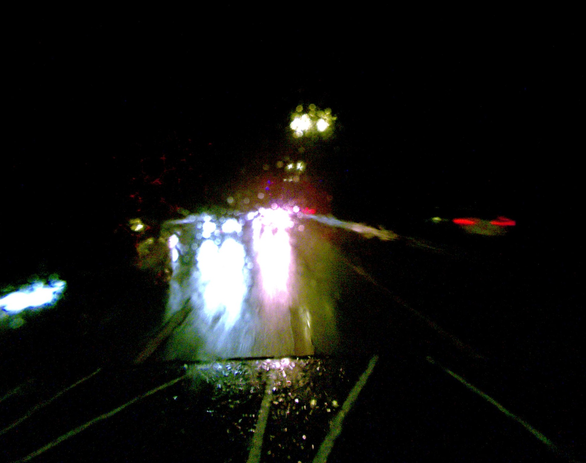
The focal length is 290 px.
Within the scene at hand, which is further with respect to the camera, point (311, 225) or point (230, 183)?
point (230, 183)

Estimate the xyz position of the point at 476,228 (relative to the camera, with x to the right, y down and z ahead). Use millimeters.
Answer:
(5983, -118, 9994)

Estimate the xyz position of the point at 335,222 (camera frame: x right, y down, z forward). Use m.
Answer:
(2.83, -0.62, 20.17)

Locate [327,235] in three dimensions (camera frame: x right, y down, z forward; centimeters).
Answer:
(194, 19, 1684)

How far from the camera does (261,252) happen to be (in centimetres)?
1148

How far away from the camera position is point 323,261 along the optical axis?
30.1ft

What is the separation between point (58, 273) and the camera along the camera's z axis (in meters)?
3.68

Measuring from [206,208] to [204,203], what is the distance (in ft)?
3.10

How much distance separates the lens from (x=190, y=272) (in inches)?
318

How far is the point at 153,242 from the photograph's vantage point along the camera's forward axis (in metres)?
6.04

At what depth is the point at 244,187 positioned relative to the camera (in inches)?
3025

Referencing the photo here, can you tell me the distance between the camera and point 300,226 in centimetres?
2616

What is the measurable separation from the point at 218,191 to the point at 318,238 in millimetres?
37105

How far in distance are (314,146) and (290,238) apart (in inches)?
659

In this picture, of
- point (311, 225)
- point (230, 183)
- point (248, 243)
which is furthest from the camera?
point (230, 183)

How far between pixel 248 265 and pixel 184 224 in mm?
23956

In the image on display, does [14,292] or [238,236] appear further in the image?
[238,236]

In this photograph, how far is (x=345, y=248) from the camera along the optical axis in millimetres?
11674

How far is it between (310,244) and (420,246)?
650cm

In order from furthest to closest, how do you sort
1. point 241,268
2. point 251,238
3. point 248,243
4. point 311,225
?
point 311,225 → point 251,238 → point 248,243 → point 241,268

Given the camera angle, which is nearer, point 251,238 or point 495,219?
point 495,219

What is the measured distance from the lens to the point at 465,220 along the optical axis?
1077cm

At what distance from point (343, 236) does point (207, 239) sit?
7279mm
